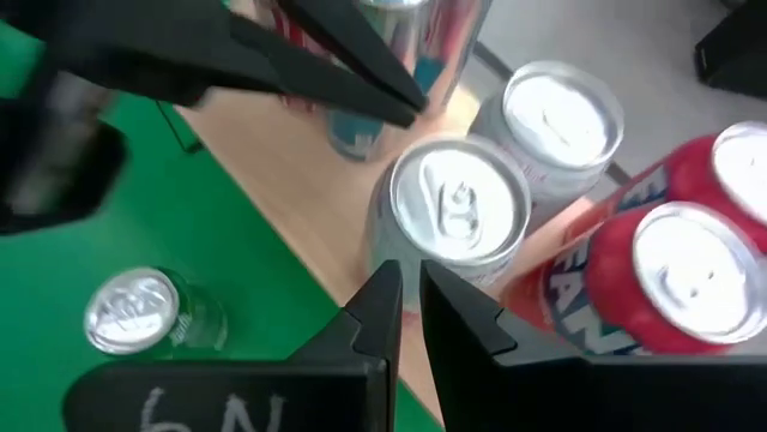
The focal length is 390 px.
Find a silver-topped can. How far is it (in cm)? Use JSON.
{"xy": [553, 119], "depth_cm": 16.6}
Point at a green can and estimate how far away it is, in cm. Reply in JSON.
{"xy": [152, 317], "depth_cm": 24.9}
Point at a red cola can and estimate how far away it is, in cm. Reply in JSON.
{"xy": [653, 287], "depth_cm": 14.1}
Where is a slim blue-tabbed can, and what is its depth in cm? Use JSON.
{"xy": [368, 139], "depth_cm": 25.7}
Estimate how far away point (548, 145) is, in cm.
16.0
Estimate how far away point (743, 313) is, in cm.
13.9
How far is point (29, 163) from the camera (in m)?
0.108
